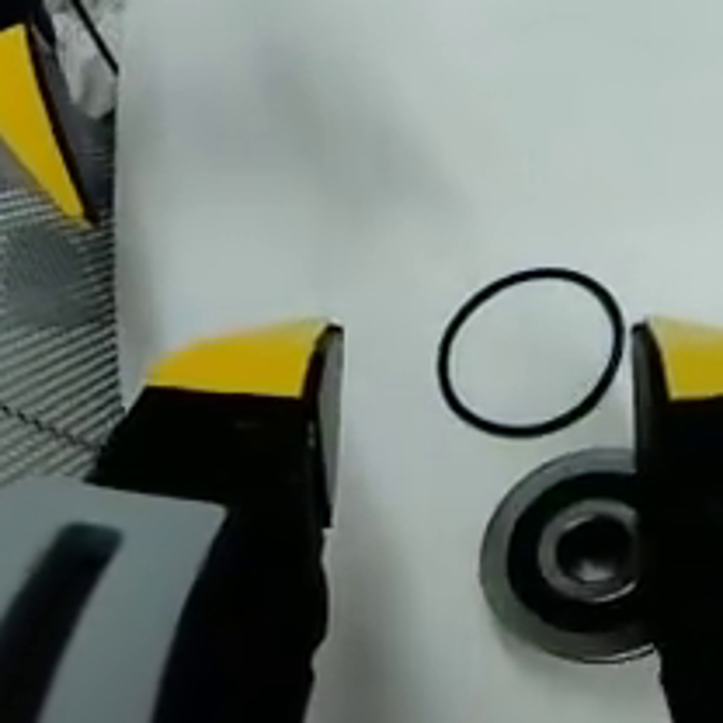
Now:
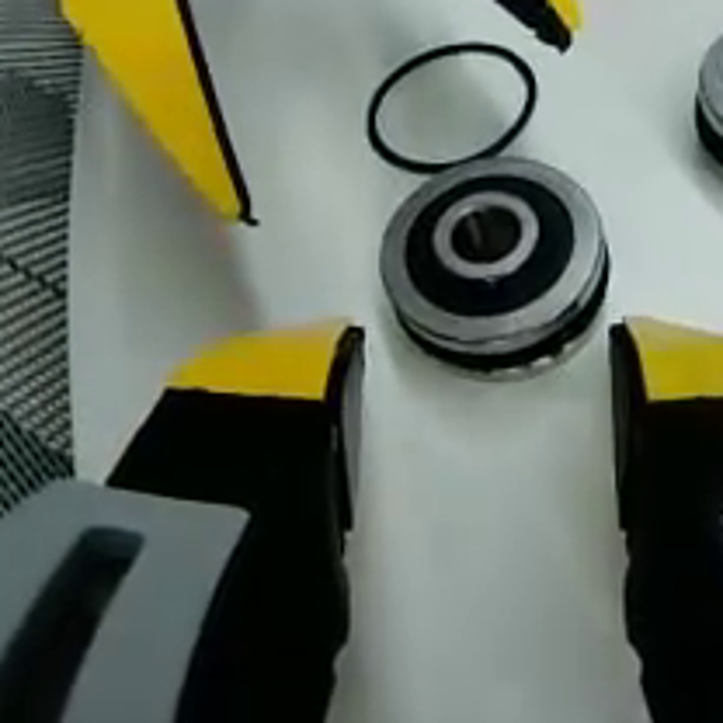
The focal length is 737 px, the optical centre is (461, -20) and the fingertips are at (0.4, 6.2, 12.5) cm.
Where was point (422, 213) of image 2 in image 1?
[524, 512]
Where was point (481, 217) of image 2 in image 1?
[585, 527]
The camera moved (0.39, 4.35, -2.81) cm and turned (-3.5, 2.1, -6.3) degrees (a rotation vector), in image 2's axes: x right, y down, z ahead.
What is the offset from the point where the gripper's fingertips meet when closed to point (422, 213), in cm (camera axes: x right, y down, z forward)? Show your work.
In image 1: (524, 512)
Lens distortion: too large to triangulate
Estimated depth ≈ 13.6 cm
Right of the camera ≈ -0.8 cm
Down from the camera ≈ 4.5 cm
Offset = (right, down, depth) - fingertips = (-0.8, 4.5, 13.6) - (0.4, 6.2, 12.5) = (-1.2, -1.7, 1.1) cm
Would the fingertips close on that exact spot? maybe
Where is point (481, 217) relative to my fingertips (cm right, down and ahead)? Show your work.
In image 1: (585, 527)
Lens distortion: too large to triangulate
Estimated depth ≈ 13.2 cm
Right of the camera ≈ 0.4 cm
Down from the camera ≈ 4.4 cm
Offset = (right, down, depth) - fingertips = (0.4, 4.4, 13.2) - (0.4, 6.2, 12.5) = (0.0, -1.8, 0.7) cm
Would the fingertips close on that exact spot? maybe
